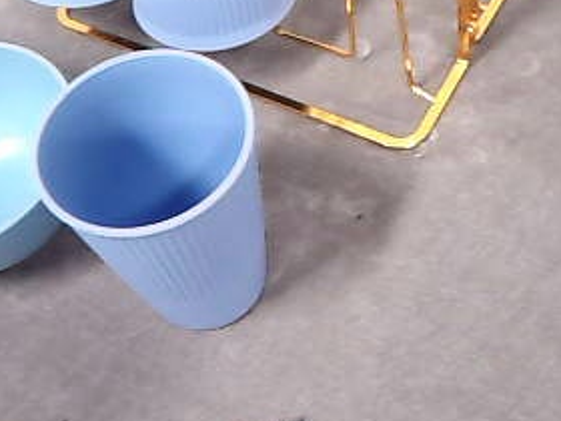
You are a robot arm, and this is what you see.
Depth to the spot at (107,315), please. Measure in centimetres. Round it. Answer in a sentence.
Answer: The z-distance from the camera to the spot at (107,315) is 41 cm.
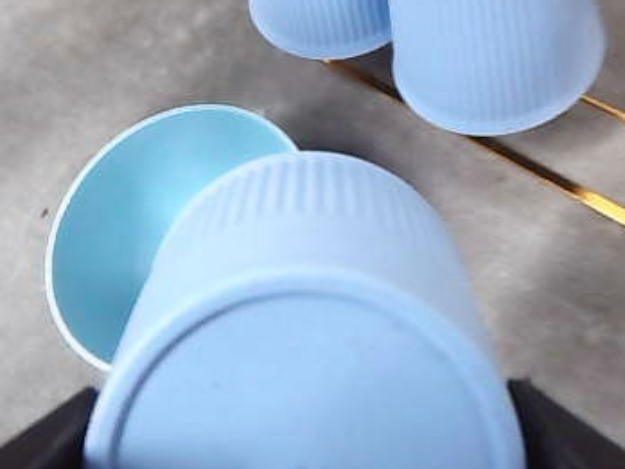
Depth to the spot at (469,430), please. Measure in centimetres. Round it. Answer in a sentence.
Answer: The z-distance from the camera to the spot at (469,430) is 10 cm.
